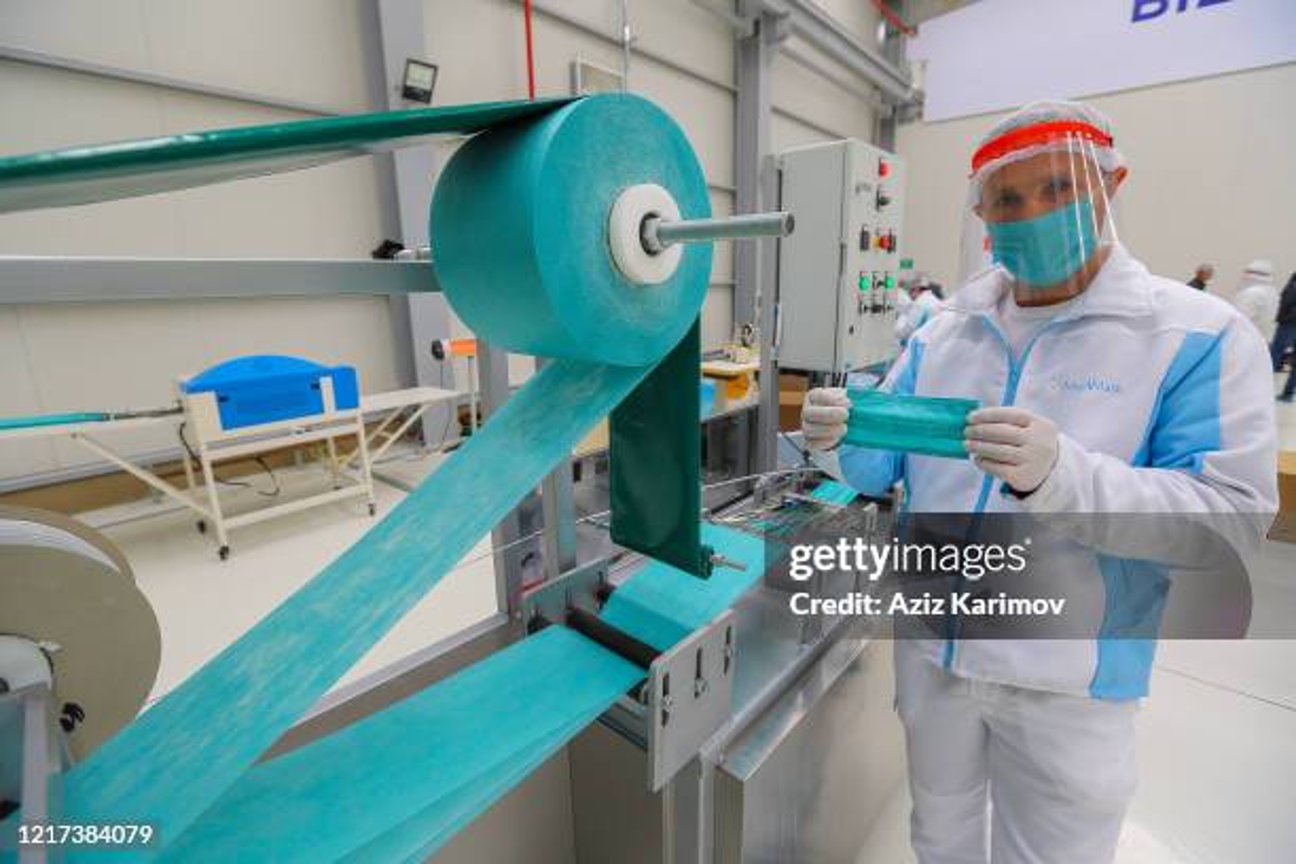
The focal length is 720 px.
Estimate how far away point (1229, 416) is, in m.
0.918
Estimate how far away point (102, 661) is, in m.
0.742
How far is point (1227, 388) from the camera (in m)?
0.925
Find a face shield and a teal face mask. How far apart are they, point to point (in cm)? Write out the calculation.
Face shield: pixel (1042, 204), depth ≈ 100.6 cm
Teal face mask: pixel (909, 422), depth ≈ 93.7 cm
Gap in the image plane ≈ 37.1 cm
Depth gap = 100.6 - 93.7 = 6.9 cm
Total distance = √(gap in the image plane² + depth gap²) = √(37.1² + 6.9²) = 37.7 cm
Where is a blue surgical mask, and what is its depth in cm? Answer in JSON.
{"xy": [1045, 244], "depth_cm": 102.1}
